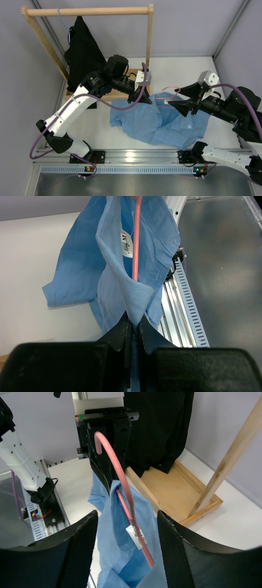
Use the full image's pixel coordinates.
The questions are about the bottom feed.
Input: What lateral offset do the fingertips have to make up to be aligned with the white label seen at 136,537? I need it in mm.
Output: 11 mm right.
